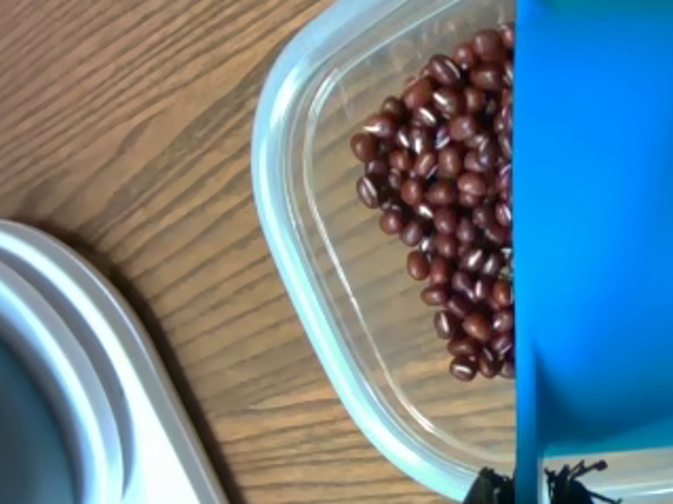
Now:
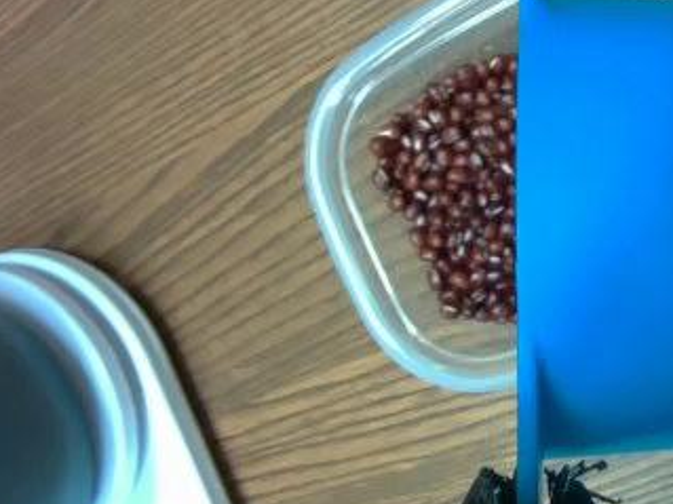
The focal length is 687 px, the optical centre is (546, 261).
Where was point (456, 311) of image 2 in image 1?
[472, 370]
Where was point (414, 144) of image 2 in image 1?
[414, 143]
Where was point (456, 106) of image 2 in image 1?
[473, 88]
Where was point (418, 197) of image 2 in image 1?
[421, 213]
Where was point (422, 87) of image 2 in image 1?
[425, 59]
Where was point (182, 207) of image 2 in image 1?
[157, 179]
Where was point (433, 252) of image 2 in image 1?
[440, 289]
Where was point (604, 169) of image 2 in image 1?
moved
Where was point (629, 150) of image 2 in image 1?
moved
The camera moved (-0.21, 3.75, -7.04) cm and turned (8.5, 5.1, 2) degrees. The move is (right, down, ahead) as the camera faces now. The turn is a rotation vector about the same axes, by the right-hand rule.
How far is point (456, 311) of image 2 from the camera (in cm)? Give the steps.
Match in image 1: (472, 370)
Lens distortion: small
With the camera's turn undone = (472, 370) rotated by (-8.5, -5.1, -2) degrees = (411, 484)
Parallax in y = 484 - 311 = 173 px
Pixels from centre = 484 - 261 = 223 px
Depth = (focal length * move down - pixels from centre * move ahead) / parallax = (687 * 3.75 - 223 * (-7.04)) / 173 = (2576.25 - (-1569.92)) / 173 = 4146.17 / 173 = 24.0 cm
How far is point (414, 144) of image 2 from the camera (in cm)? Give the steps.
Match in image 1: (414, 143)
Lens distortion: small
With the camera's turn undone = (414, 143) rotated by (-8.5, -5.1, -2) degrees = (349, 250)
Parallax in y = 250 - 144 = 106 px
Pixels from centre = 250 - 261 = -11 px
Depth = (focal length * move down - pixels from centre * move ahead) / parallax = (687 * 3.75 - (-11) * (-7.04)) / 106 = (2576.25 - 77.44) / 106 = 2498.81 / 106 = 23.6 cm
